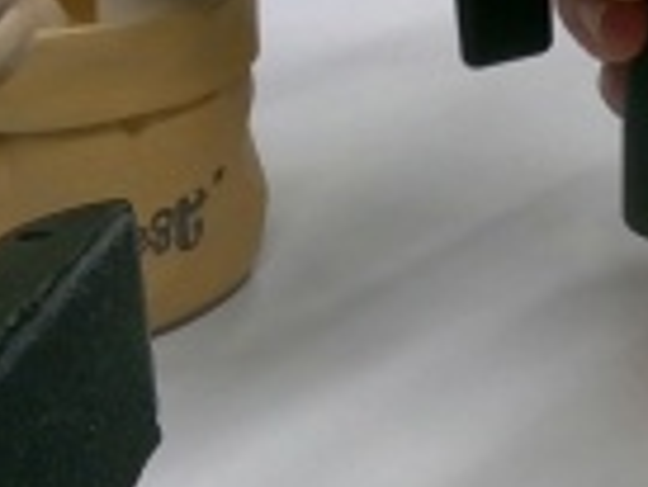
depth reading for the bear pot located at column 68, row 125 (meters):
0.19
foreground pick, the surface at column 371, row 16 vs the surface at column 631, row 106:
surface at column 631, row 106
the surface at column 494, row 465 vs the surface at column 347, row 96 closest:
surface at column 494, row 465
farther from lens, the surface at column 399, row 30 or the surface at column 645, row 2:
surface at column 399, row 30
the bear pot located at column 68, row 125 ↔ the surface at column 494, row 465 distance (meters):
0.11
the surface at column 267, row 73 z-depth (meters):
0.33
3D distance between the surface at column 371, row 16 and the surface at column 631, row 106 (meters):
0.16
